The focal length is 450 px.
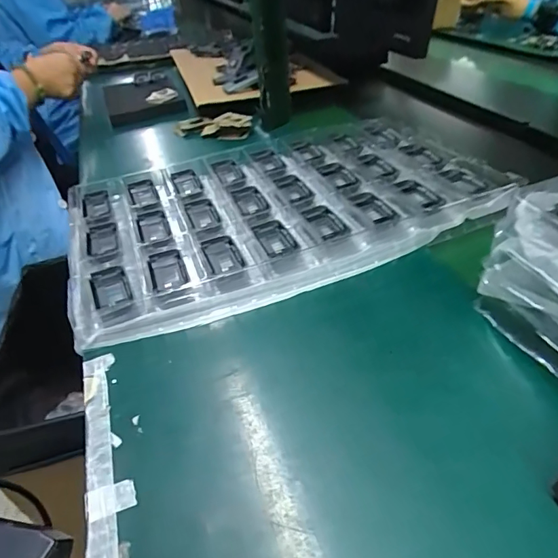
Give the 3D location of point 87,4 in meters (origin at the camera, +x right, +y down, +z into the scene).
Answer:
(-0.616, -0.882, 1.430)

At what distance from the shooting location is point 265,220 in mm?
526

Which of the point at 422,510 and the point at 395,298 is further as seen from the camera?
the point at 395,298

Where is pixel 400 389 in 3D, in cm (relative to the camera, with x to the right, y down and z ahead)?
(9.3, 8.5, 34.1)

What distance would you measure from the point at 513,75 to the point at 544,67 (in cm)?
9.0

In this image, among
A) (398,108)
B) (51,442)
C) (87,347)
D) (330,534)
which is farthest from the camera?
(398,108)

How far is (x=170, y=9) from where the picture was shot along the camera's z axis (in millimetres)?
1779

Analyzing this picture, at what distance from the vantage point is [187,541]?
0.888 feet

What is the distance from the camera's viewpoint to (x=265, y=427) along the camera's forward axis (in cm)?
32.8

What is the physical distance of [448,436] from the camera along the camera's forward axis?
1.017ft

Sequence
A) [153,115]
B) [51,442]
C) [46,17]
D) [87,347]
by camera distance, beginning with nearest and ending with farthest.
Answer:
[87,347], [51,442], [153,115], [46,17]

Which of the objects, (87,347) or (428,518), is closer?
(428,518)

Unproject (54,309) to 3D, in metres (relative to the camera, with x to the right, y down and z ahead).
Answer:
(-0.469, 0.063, 0.931)

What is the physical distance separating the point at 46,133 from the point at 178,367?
3.636ft

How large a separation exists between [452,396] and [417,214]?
240 millimetres

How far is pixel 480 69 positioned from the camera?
4.594ft

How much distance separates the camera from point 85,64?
881mm

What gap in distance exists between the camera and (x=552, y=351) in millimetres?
318

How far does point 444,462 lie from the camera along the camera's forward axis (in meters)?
0.296

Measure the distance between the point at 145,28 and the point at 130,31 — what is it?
0.371 ft

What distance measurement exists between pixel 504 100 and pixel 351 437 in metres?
1.550

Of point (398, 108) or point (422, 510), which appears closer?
point (422, 510)

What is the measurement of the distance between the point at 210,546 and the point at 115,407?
0.139 metres
